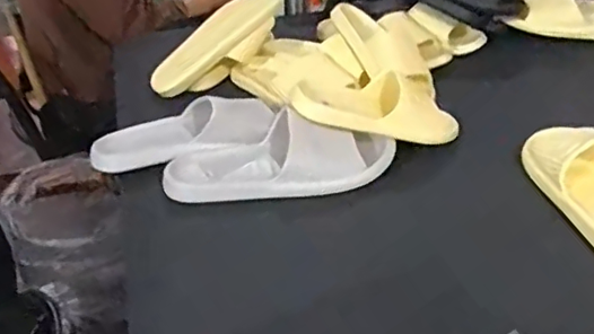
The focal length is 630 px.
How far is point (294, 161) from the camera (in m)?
0.736
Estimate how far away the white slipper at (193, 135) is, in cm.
83.8
